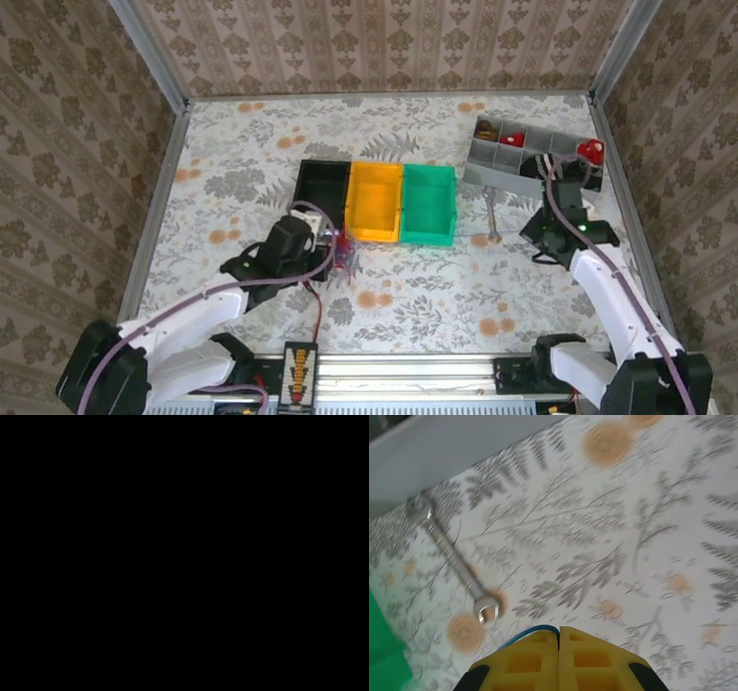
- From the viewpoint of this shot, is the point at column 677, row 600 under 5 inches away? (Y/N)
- N
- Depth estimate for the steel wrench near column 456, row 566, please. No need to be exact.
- 8 inches
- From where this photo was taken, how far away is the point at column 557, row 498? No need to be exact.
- 8 inches
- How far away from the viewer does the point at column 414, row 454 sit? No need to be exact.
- 7 inches
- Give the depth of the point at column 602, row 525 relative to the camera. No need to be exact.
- 8 inches
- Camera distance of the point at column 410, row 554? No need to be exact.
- 9 inches
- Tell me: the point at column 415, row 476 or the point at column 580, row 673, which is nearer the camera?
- The point at column 580, row 673
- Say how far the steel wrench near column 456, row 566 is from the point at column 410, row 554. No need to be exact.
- 2 inches
